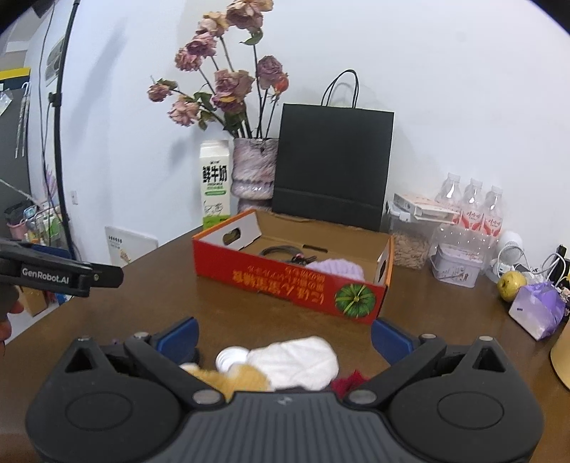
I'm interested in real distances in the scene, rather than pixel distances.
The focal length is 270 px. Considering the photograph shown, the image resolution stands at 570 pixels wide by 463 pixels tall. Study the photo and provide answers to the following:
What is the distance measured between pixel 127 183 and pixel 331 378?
41.97 inches

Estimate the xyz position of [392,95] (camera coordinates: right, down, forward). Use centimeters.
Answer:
(24.8, -37.8, 49.9)

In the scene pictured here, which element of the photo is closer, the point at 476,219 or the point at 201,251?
the point at 201,251

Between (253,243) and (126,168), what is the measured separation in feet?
2.389

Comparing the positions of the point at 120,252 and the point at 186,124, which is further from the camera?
the point at 120,252

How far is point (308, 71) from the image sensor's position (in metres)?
0.545

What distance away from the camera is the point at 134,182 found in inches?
35.58

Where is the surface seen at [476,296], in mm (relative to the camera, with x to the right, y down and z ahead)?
(391, 80, 438)

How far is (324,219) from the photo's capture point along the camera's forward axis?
0.567 meters

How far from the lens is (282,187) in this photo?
584 millimetres

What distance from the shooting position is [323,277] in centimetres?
35.8

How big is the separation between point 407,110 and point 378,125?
14.7 centimetres

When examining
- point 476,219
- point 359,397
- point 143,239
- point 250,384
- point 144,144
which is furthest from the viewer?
point 143,239

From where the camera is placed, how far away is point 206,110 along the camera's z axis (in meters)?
0.523

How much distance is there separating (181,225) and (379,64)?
2.628 feet

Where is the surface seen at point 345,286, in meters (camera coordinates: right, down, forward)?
(0.080, 0.040, 0.351)

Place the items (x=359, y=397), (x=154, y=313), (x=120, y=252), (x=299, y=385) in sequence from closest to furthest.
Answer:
(x=359, y=397) → (x=299, y=385) → (x=154, y=313) → (x=120, y=252)

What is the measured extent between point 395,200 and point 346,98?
274mm

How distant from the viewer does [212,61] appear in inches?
23.82

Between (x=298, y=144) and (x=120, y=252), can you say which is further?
(x=120, y=252)

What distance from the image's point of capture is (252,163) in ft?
1.865

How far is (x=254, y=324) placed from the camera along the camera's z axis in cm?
35.2

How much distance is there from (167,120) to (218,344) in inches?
30.91
